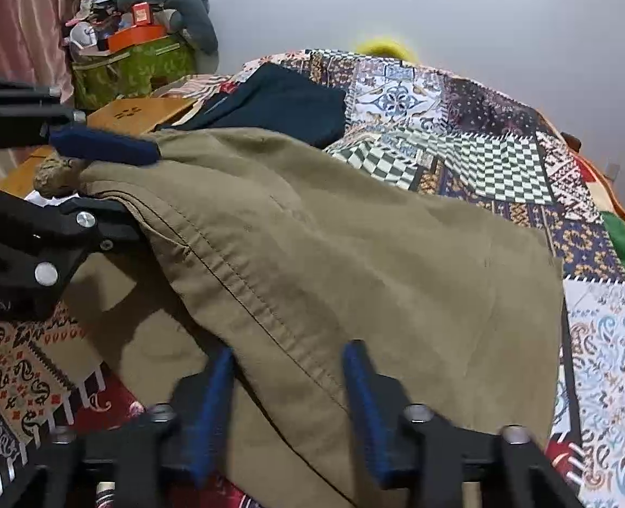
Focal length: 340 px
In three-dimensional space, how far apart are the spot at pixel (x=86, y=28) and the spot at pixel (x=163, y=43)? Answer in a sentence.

My estimate is 546mm.

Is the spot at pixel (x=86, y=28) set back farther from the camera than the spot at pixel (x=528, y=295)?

Yes

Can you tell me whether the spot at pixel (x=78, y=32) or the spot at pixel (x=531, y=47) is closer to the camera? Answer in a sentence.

I'd say the spot at pixel (x=531, y=47).

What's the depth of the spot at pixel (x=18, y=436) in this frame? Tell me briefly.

Roughly 78mm from the viewpoint.

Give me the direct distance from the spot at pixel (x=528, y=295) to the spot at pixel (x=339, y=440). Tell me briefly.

Approximately 194mm.

